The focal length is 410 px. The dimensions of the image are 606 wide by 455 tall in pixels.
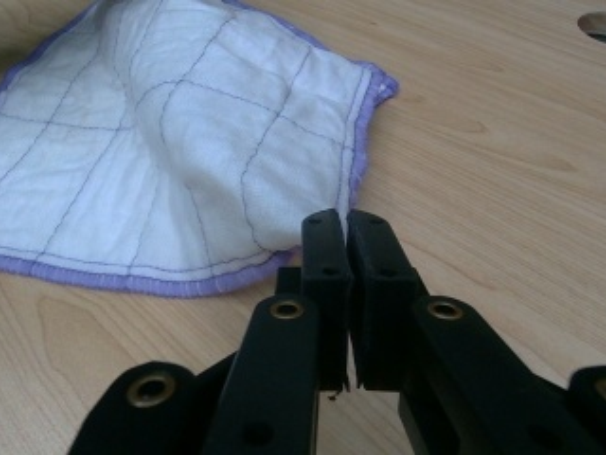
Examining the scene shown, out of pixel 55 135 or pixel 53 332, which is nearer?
pixel 53 332

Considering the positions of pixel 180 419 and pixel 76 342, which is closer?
pixel 180 419

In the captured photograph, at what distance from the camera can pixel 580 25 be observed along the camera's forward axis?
317 mm

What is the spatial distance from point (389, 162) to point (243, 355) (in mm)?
180

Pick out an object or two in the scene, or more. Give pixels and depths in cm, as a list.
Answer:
- cloth [156,154]: 21.1 cm

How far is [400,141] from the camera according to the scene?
23.3 centimetres

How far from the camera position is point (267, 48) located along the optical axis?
0.232 m

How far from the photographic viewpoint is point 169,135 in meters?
0.189

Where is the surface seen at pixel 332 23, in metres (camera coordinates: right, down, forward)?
(0.022, -0.155, 0.312)

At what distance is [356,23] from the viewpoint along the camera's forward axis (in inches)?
12.27

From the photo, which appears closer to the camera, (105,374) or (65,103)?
(105,374)

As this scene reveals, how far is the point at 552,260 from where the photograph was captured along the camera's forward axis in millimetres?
185

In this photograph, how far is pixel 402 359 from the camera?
79 millimetres

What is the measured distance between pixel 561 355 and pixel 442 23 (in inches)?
9.98

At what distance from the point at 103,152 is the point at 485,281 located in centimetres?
20.9

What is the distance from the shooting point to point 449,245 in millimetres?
191

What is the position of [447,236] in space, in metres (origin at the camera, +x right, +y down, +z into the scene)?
(0.068, 0.004, 0.194)

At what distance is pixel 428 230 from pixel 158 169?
0.140 meters
